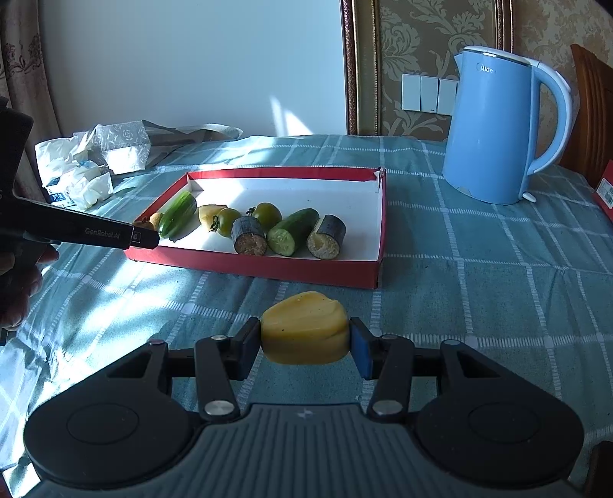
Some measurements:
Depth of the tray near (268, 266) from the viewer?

10.5 in

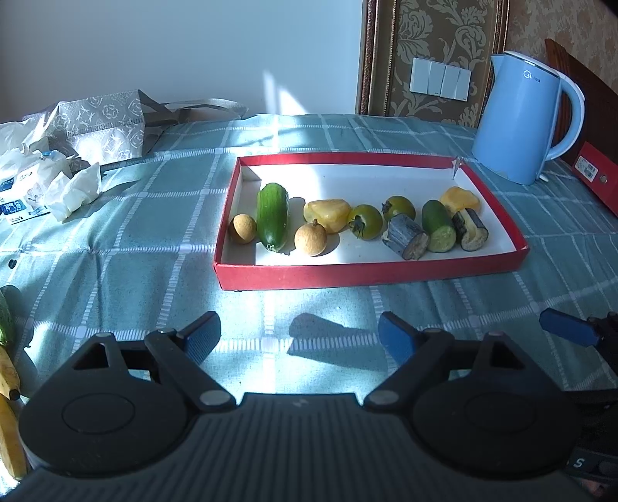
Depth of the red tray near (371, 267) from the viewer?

8.8 in

